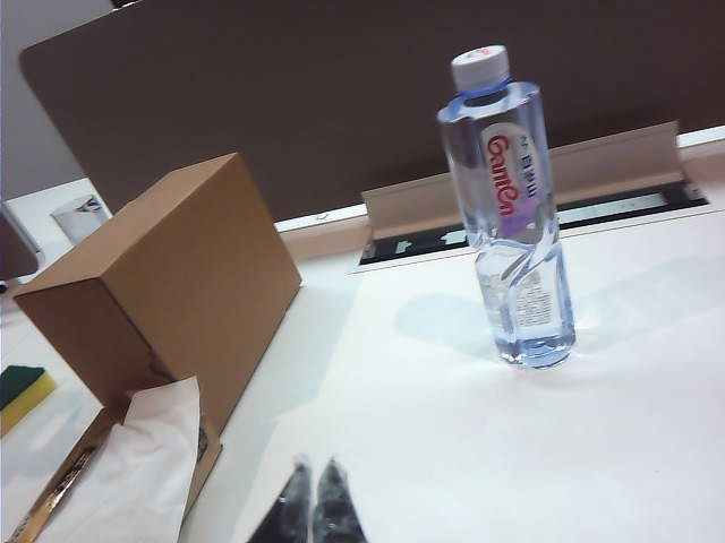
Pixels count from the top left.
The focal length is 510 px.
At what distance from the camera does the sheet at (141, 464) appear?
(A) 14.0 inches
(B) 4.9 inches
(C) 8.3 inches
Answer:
(A) 14.0 inches
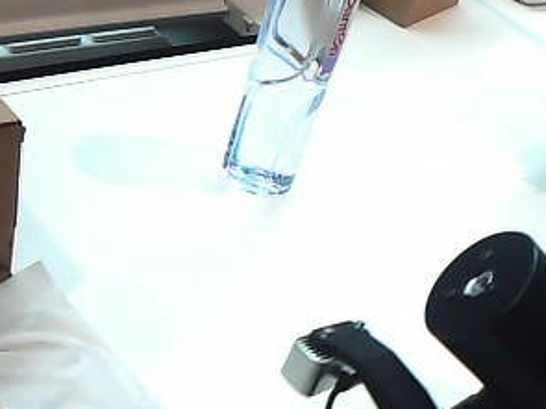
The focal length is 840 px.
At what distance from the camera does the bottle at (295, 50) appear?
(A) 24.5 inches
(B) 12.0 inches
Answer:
(A) 24.5 inches
